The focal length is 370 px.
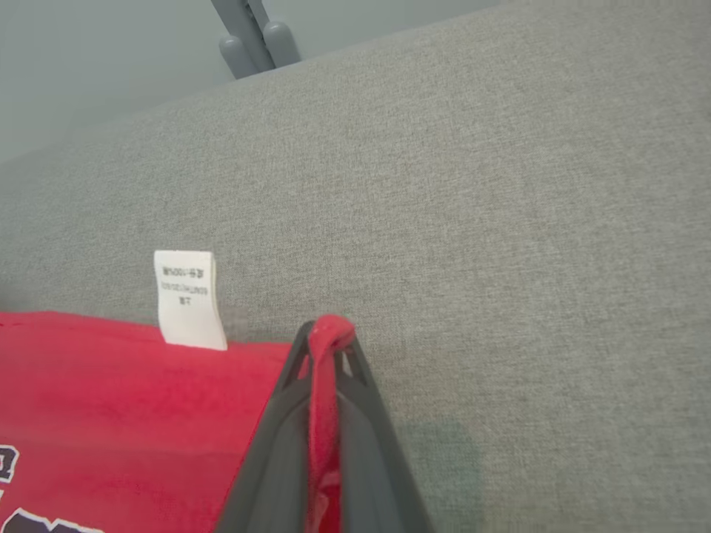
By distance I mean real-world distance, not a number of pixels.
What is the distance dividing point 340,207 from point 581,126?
12.8 cm

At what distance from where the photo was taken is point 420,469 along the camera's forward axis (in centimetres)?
14.0

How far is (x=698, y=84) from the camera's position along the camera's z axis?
7.79 inches

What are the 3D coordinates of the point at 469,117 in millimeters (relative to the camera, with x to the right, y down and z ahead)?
(63, -83, 217)

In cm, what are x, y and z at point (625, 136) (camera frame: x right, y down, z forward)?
(13.1, -6.3, 19.1)

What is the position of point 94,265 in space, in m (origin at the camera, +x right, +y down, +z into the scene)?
(-0.174, -0.001, 0.227)

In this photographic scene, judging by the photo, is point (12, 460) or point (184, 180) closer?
point (12, 460)

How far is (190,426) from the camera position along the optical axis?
0.157 meters

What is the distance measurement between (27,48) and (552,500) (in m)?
0.812

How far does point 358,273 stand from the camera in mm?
183

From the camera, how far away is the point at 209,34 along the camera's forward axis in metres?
0.538

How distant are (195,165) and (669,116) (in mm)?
271

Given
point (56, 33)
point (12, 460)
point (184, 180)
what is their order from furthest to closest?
point (56, 33)
point (184, 180)
point (12, 460)

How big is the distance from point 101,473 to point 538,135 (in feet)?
0.913

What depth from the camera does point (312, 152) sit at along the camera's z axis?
23.1 centimetres

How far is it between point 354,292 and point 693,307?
136 millimetres

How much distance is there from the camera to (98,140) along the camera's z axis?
30.9 cm

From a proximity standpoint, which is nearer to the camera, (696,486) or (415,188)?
(696,486)

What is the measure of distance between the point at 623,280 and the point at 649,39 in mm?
154

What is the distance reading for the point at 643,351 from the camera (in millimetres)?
146

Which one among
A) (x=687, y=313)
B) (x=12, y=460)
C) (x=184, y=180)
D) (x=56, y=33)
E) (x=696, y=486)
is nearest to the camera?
(x=696, y=486)

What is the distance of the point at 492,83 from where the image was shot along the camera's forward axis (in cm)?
22.6

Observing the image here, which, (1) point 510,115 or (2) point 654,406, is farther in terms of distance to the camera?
(1) point 510,115
